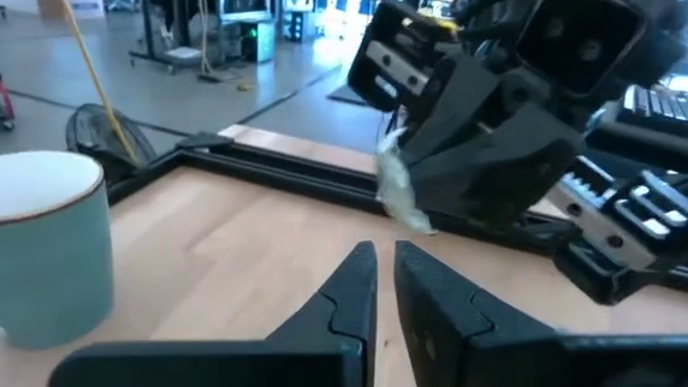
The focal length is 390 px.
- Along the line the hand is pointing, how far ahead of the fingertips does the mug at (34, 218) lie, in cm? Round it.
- Something like 11cm.
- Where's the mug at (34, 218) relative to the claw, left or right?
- I'm going with left.
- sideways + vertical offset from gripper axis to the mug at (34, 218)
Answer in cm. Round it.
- It's 19cm to the left and 4cm down in the gripper's frame.
